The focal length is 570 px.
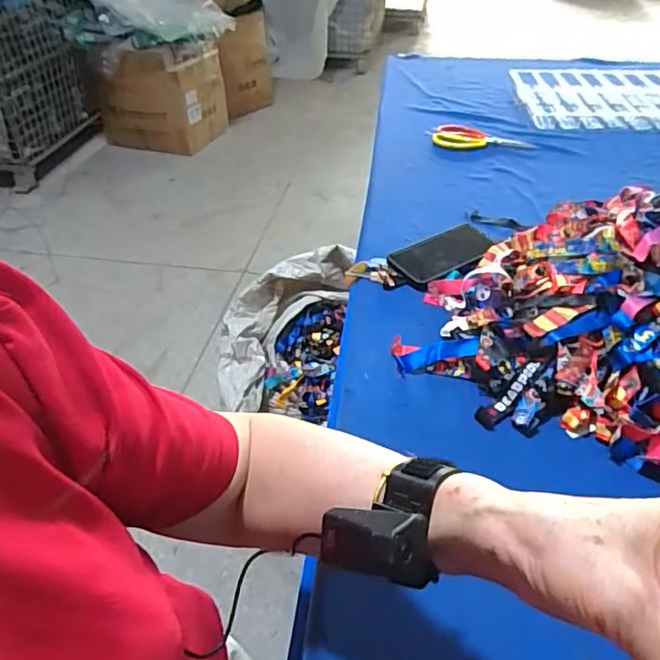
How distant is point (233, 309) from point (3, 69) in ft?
5.416

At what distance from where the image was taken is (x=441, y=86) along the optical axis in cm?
150.8

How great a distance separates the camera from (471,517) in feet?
0.981

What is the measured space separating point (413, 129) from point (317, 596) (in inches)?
41.44

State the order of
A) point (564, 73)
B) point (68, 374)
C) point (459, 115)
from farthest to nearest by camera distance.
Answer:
point (564, 73) → point (459, 115) → point (68, 374)

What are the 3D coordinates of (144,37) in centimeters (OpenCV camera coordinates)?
(-81.5, -128.4, 248.8)

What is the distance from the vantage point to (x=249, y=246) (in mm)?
2326

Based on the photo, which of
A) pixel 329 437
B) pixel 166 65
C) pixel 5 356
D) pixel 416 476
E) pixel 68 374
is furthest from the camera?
pixel 166 65

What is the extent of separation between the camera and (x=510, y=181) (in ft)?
3.495

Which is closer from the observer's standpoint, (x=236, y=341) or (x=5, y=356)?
(x=5, y=356)

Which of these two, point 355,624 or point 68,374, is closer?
point 68,374

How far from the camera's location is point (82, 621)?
26.2 cm

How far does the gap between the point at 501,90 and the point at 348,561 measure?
1.435 m

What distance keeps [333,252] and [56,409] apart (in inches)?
43.82

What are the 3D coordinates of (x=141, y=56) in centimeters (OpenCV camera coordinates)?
(-85.3, -124.1, 256.8)

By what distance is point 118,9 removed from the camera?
2450 mm

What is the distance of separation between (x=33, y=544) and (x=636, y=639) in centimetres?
26.1

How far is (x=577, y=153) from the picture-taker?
1.173m

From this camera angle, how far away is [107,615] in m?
0.271

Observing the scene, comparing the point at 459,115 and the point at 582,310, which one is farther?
the point at 459,115

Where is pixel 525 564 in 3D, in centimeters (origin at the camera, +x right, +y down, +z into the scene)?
(9.3, 11.1, 26.9)

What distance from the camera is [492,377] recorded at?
2.028 ft

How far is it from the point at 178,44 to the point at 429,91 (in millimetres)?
1558
